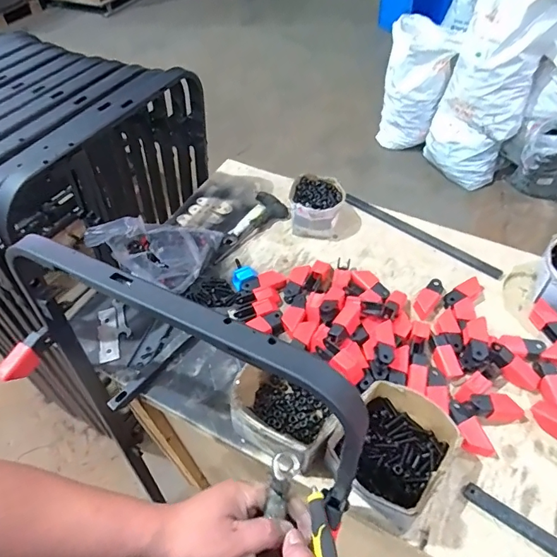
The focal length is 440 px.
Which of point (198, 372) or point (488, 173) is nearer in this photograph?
point (198, 372)

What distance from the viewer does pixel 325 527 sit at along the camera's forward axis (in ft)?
1.292

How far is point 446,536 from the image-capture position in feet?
1.927

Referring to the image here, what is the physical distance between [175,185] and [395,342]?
2.414 feet

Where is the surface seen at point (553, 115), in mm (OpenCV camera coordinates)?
(1395, -828, 2226)

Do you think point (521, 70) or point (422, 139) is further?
point (422, 139)

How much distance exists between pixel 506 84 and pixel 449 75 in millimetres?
279

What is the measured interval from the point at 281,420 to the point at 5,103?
740mm

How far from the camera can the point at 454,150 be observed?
229.7 centimetres

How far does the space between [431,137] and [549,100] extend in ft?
1.882

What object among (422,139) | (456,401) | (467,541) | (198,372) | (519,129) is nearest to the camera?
(467,541)

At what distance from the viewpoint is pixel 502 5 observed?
194.2cm

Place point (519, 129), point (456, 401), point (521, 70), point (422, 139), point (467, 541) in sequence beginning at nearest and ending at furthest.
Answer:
point (467, 541) < point (456, 401) < point (521, 70) < point (519, 129) < point (422, 139)

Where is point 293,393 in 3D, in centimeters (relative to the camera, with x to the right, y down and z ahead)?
(2.4, 18.8, 71.7)

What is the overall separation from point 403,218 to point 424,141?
5.802ft

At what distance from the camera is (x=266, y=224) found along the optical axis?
3.239 ft

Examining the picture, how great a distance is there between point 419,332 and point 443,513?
282 millimetres

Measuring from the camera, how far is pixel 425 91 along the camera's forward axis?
233.9 centimetres

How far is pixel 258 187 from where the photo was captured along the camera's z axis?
1.067 meters

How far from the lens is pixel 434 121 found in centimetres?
239.7

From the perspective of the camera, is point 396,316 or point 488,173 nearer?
point 396,316

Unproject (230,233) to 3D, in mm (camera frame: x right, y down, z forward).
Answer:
(-106, -99, 965)

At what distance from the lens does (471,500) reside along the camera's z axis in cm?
61.2
